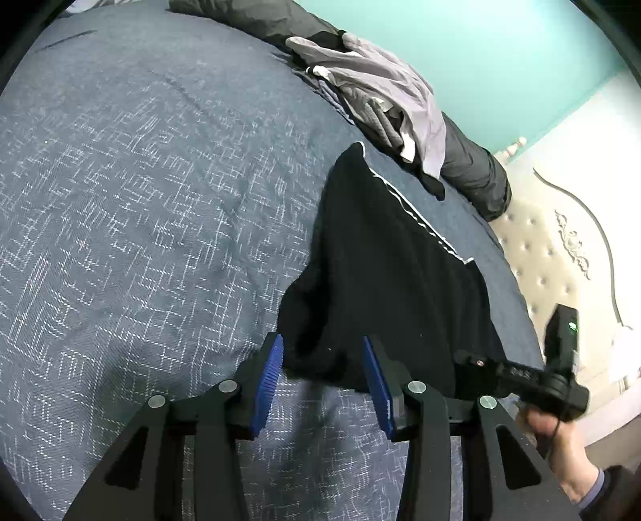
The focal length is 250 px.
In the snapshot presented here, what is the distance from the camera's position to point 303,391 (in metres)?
0.145

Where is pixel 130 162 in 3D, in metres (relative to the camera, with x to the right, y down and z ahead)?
(-0.140, -0.080, 0.127)

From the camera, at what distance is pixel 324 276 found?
7.48 inches

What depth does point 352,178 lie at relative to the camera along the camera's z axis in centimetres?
27.1

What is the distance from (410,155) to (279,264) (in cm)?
55.8

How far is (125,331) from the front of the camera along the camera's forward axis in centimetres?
9.3

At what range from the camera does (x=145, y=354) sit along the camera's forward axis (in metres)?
0.095

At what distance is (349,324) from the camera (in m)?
0.174

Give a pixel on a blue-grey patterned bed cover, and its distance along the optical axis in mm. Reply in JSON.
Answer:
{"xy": [140, 200], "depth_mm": 126}

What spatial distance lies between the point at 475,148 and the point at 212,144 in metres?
1.299

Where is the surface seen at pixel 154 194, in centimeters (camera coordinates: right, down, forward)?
(-11.4, -5.2, 13.5)

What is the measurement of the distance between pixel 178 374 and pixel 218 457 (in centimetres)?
7.3

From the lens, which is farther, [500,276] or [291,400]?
[500,276]

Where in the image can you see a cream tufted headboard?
(561,261)

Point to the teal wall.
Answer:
(501,48)

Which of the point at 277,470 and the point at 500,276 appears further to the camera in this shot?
the point at 500,276

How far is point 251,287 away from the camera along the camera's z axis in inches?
6.26

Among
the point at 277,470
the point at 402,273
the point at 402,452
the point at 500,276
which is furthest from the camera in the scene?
the point at 500,276

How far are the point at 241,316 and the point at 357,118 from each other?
0.582 meters

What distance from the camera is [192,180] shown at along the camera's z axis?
0.525 feet

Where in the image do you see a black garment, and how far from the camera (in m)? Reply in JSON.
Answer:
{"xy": [393, 277], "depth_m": 0.231}
